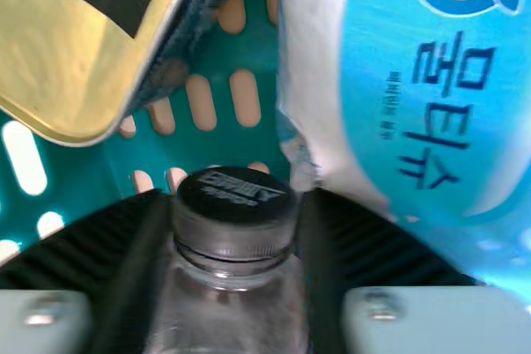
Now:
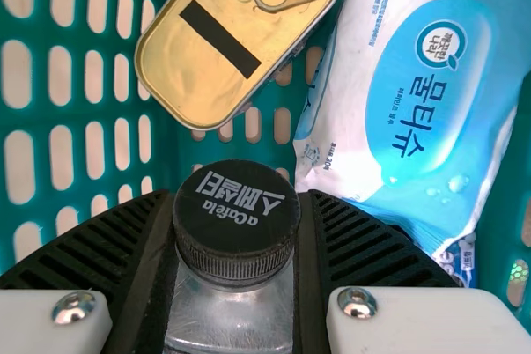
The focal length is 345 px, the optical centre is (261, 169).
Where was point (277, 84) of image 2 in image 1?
[224, 31]
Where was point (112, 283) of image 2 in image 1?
on the gripper
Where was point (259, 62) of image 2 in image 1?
[147, 0]
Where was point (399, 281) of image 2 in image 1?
on the gripper
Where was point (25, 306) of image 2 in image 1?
on the gripper
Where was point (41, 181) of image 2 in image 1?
out of view
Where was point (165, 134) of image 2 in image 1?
hidden
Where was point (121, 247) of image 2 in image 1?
on the gripper
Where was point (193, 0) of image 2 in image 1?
out of view
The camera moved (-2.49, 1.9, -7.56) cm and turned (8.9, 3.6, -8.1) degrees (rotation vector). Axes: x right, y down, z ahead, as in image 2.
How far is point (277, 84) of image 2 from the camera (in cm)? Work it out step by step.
In image 1: (224, 31)
Lens distortion: small
Without the rotation = (224, 31) rotated by (-8.9, -3.6, 8.1) degrees = (220, 84)
Parallax in x = 220 − 277 = -57 px
Pixels from centre = 220 − 261 = -41 px
Depth = (focal length × move right − pixels from centre × move ahead) / parallax = (345 × (-2.49) − (-41) × (-7.56)) / (-57) = (-859.05 − 309.96) / (-57) = -1169.01 / (-57) = 20.5 cm
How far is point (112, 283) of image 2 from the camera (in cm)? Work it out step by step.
In image 1: it moves with the camera, so can't triangulate
Depth ≈ 8.0 cm
